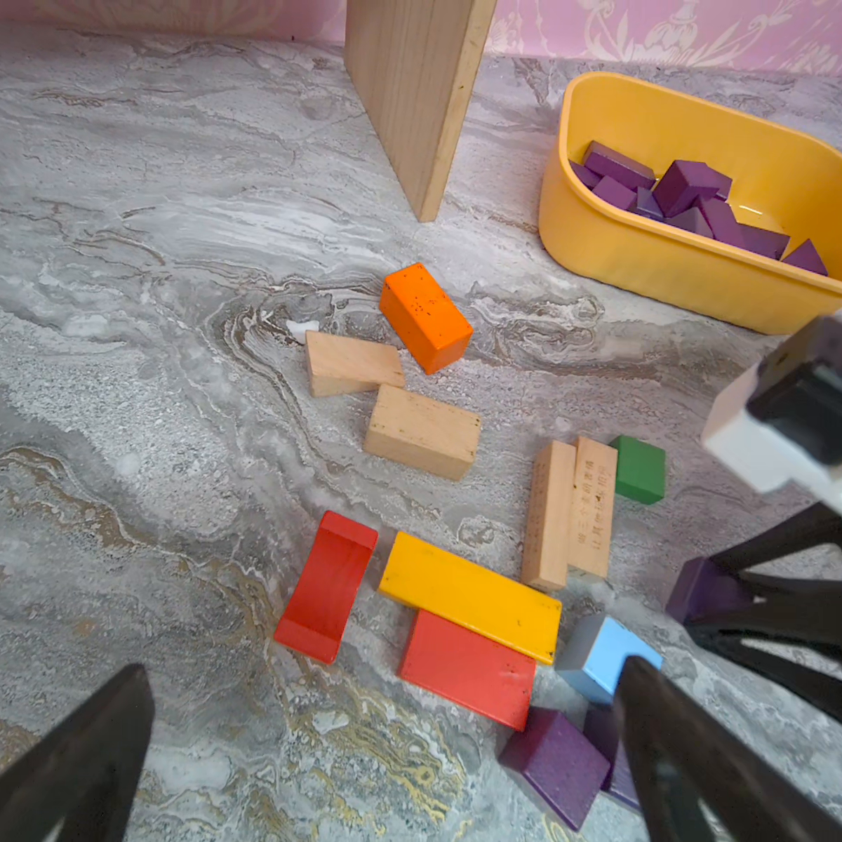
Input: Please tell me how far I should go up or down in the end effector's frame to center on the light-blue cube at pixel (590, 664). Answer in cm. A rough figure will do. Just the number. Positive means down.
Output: 10
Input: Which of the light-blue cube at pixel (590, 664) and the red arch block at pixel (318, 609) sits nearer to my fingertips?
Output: red arch block
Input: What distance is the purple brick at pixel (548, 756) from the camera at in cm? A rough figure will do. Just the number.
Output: 20
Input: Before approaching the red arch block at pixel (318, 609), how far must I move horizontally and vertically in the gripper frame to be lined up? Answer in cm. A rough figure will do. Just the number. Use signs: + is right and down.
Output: [-3, 9]
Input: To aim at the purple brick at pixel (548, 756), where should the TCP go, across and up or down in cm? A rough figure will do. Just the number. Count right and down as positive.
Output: [7, 12]
